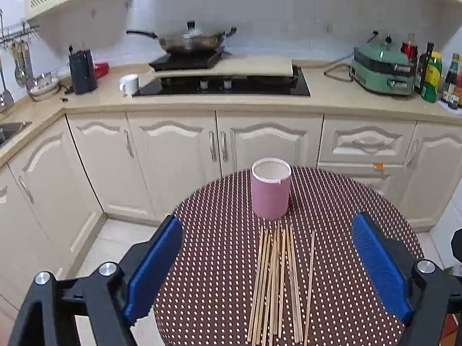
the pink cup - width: 8.1 cm.
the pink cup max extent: 13.6 cm.
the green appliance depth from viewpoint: 99.1 cm.
